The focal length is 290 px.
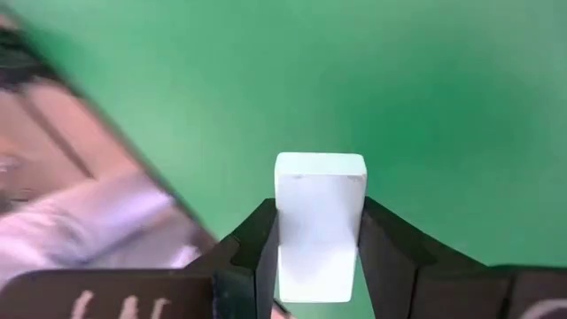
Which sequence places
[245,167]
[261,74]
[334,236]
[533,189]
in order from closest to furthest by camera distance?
[334,236] < [533,189] < [261,74] < [245,167]

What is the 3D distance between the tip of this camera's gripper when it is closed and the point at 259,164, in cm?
7.9

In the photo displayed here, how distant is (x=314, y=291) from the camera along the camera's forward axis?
10.9 cm

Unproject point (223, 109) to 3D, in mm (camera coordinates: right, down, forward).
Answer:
(-38, -32, 178)

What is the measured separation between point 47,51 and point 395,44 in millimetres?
272

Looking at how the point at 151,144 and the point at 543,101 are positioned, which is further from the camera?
the point at 151,144

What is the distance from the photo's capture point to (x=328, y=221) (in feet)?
0.31

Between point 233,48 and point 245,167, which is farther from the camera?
point 245,167

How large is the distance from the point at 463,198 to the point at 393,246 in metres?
0.09

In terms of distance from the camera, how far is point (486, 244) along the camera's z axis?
0.448 ft

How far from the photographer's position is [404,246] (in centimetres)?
6.7

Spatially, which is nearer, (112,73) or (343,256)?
(343,256)

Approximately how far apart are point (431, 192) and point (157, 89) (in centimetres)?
18.1

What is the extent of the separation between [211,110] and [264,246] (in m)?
0.13

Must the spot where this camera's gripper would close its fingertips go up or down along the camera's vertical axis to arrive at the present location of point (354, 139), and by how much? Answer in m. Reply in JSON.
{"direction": "up", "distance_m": 0.029}

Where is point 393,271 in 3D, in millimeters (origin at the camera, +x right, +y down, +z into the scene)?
(27, 27, 70)

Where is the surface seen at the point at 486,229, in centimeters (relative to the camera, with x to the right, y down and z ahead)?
(9.6, 3.2, 13.4)

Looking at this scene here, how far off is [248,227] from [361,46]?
9.7 cm

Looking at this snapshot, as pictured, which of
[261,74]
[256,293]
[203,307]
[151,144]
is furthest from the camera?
[151,144]

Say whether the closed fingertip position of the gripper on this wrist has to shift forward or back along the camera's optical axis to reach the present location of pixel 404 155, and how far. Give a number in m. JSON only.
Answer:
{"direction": "forward", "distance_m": 0.030}

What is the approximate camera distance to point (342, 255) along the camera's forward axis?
3.95 inches

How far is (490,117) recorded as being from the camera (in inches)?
4.59

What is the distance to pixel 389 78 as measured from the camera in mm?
129

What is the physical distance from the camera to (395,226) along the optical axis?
0.259ft

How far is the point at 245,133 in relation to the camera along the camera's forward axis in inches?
7.01

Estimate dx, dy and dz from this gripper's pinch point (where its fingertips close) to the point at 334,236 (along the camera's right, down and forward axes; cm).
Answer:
(0.6, 0.7, -1.2)

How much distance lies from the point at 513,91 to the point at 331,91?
74 millimetres
